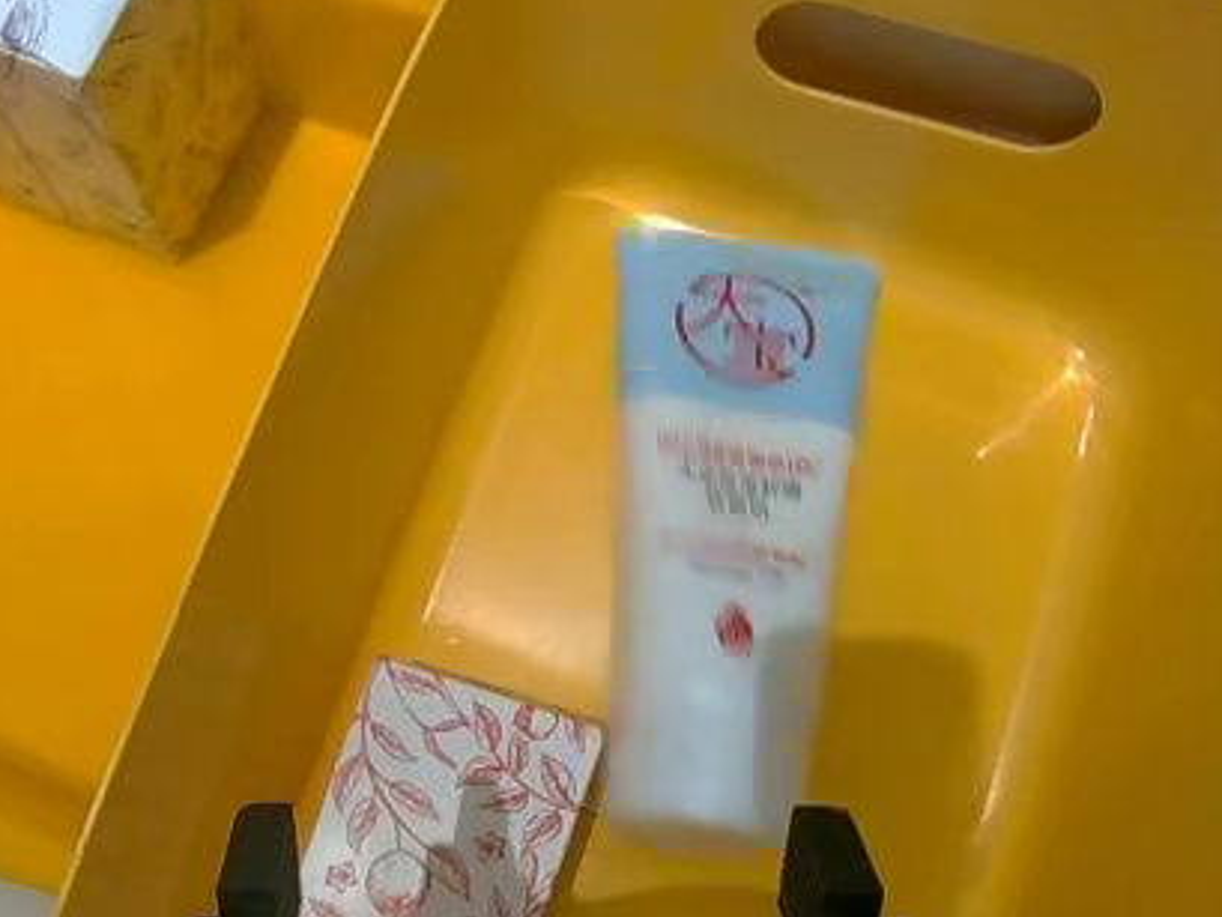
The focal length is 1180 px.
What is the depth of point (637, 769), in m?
0.280
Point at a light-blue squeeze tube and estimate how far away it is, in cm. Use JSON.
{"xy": [733, 530], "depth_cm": 27.0}
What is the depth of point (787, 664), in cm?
27.1
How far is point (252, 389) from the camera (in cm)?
35.6
